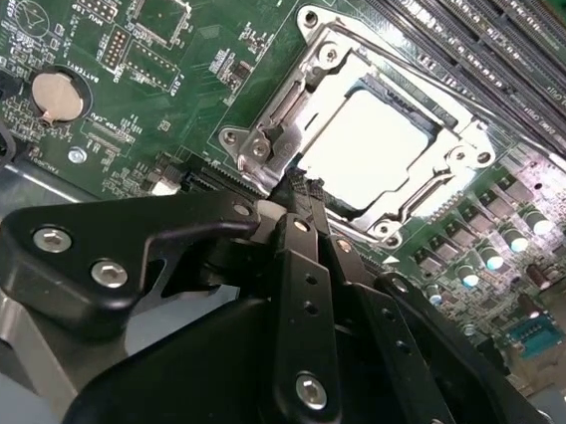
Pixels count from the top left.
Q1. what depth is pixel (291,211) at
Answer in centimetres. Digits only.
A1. 13.4

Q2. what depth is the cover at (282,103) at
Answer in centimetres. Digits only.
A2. 15.4

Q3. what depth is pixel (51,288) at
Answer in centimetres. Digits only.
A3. 6.3

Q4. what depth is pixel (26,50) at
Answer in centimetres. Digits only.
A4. 15.0

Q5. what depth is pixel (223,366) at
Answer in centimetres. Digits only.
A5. 6.7

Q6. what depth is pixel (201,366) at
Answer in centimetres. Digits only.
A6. 6.5

